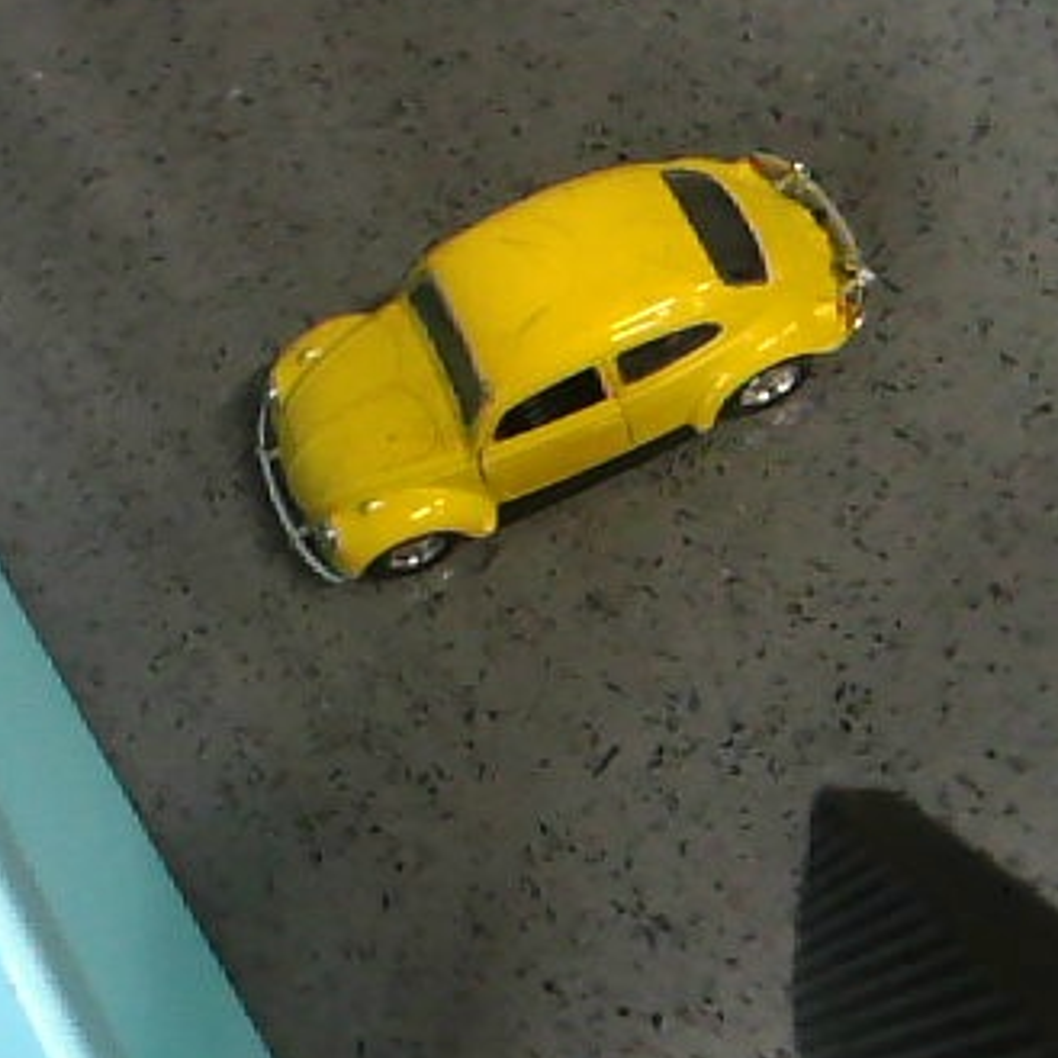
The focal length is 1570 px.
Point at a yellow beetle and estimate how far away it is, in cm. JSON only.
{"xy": [641, 303], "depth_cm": 25.6}
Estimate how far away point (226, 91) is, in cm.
34.0
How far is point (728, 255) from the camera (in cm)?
26.1
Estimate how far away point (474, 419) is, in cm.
26.3
